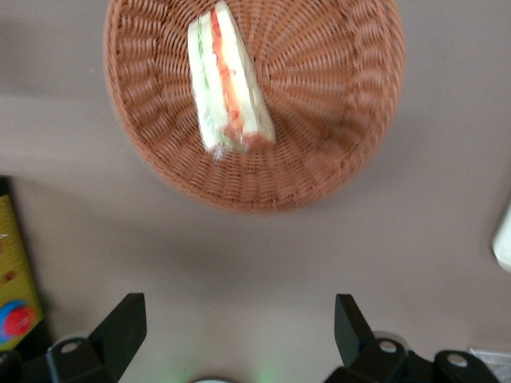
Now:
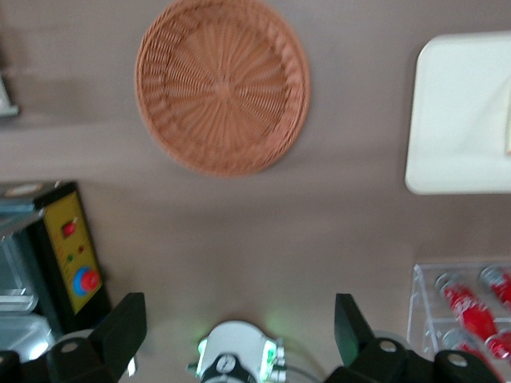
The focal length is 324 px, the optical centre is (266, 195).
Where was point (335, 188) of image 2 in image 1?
[389, 241]
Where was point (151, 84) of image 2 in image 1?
[133, 49]
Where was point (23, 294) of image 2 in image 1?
out of view
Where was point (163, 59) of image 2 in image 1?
[158, 10]
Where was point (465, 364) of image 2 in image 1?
on the gripper
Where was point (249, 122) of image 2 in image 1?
[282, 132]
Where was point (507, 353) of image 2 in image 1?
out of view
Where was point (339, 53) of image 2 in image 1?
[446, 45]
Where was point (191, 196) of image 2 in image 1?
[178, 223]
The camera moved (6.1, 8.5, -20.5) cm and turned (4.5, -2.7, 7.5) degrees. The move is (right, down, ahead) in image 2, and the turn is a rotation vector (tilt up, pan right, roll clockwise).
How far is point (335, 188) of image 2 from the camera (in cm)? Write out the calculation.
Same point in image 1: (389, 241)
Lens distortion: small
With the camera's turn undone = (389, 241) rotated by (-4.5, 2.7, -7.5) degrees = (415, 250)
Disparity in x = 415 - 335 = 80 px
Pixels from centre = 415 - 266 = 149 px
Depth = (focal length * move right - pixels from centre * move ahead) / disparity = (324 * 6.1 - 149 * (-20.5)) / 80 = (1976.4 - (-3054.5)) / 80 = 5030.9 / 80 = 62.9 cm
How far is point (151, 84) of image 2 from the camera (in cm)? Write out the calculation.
Same point in image 1: (133, 49)
Lens distortion: small
With the camera's turn undone = (133, 49) rotated by (-4.5, 2.7, -7.5) degrees = (139, 97)
Disparity in y = 97 - 84 = 13 px
Pixels from centre = 97 - 195 = -98 px
Depth = (focal length * move down - pixels from centre * move ahead) / disparity = (324 * 8.5 - (-98) * (-20.5)) / 13 = (2754 - 2009) / 13 = 745 / 13 = 57.3 cm
